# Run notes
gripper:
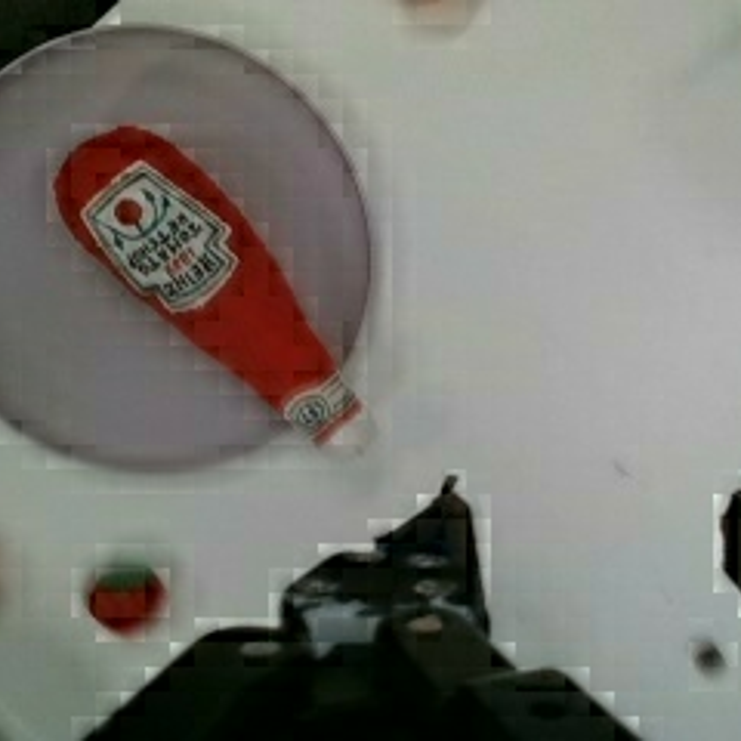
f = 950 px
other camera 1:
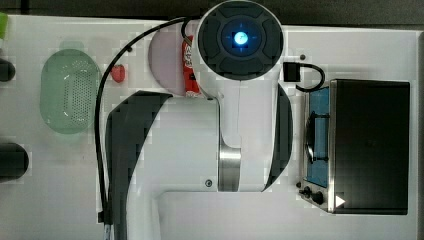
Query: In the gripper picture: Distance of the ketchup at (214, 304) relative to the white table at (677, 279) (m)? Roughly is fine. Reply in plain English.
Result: The vector from the white table at (677, 279) to the ketchup at (214, 304) has a length of 0.25 metres.
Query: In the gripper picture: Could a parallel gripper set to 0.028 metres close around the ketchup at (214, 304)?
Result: Nope
